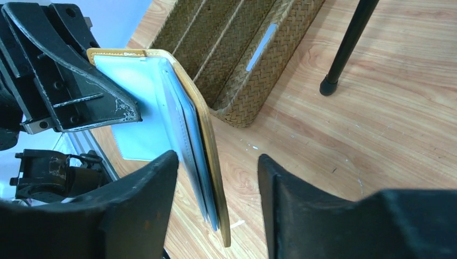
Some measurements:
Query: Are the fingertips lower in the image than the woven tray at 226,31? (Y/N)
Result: Y.
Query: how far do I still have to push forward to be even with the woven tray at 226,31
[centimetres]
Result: 24.4
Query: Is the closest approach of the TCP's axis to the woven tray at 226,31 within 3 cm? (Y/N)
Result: N.
